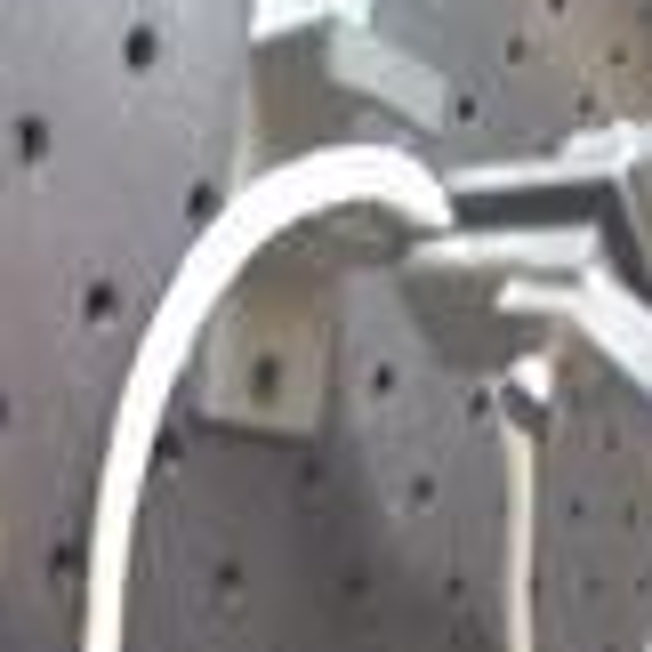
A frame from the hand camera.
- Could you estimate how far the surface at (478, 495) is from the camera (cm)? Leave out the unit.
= 20.7
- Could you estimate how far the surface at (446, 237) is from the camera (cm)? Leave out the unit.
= 13.0
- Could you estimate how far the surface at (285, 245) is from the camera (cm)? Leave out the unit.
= 15.6
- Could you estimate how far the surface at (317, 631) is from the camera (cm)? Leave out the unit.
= 17.4
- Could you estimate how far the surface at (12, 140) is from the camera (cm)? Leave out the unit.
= 12.7
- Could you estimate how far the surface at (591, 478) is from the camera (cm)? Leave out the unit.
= 24.3
